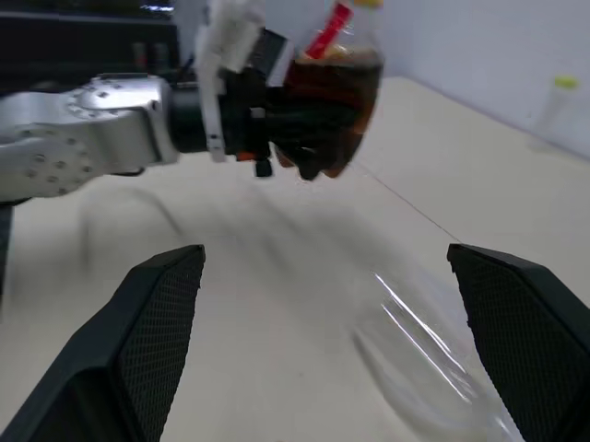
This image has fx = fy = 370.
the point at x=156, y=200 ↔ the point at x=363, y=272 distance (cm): 22.0
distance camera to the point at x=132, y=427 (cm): 6.1
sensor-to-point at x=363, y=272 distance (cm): 32.0
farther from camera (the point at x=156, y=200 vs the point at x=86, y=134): point at x=156, y=200
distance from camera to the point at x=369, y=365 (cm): 25.2
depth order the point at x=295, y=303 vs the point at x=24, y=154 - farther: point at x=295, y=303
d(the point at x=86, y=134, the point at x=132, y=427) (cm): 21.5
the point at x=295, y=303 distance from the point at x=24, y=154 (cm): 21.1
